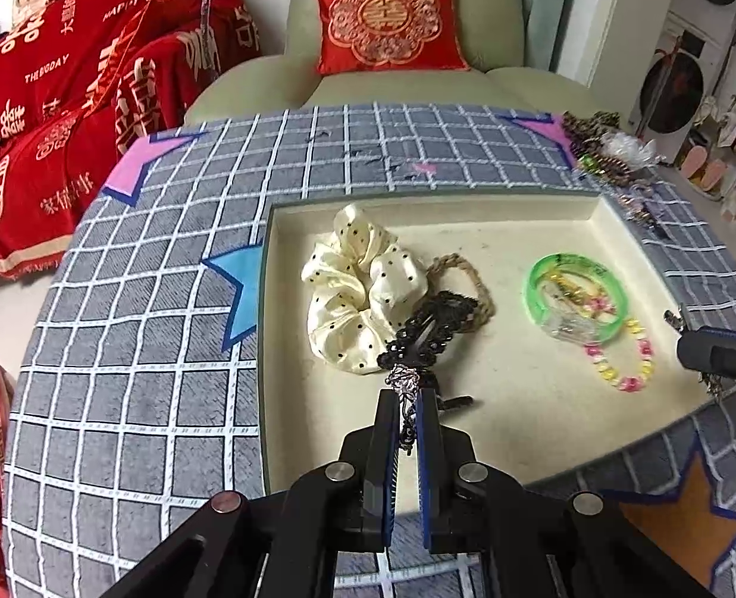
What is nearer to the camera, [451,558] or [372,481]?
[372,481]

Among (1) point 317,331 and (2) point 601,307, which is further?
(2) point 601,307

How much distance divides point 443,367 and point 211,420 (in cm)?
14.2

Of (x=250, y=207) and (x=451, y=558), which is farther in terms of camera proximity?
(x=250, y=207)

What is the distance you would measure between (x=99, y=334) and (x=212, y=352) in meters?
0.109

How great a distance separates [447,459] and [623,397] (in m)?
0.186

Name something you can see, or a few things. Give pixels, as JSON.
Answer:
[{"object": "silvery chain", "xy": [405, 378]}]

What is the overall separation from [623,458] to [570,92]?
869mm

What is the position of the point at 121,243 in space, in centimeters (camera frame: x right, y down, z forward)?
(-23.5, -5.3, 28.8)

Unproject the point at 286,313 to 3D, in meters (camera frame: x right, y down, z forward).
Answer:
(-0.052, 0.009, 0.230)

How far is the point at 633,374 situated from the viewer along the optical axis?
0.661 feet

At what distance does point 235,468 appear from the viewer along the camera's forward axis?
0.580ft

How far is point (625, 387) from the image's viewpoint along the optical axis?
0.640 ft

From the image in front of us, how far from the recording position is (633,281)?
0.249 metres

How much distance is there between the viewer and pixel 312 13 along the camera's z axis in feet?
2.792

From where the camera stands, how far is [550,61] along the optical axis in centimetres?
101.8

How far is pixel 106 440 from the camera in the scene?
18.0cm

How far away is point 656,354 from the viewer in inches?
8.32
